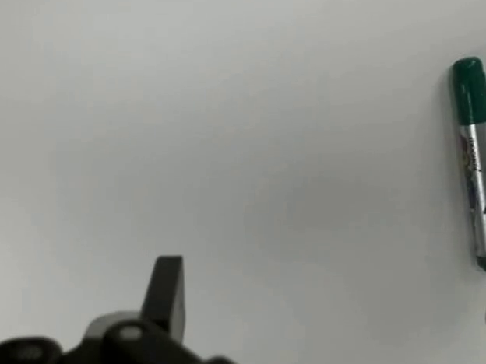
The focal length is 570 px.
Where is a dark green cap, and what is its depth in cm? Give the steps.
Position in the image: (470, 95)
Endpoints: (463, 59), (476, 123)
Size in the image = √((476 - 463)² + (123 - 59)²) = 65 px
Actual size ≈ 3.4 cm
Depth = focal length · actual size / size in the image = 570 · 3.4 / 65 = 29.8 cm
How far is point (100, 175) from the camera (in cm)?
34.2
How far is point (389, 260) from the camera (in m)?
0.34
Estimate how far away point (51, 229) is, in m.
0.35
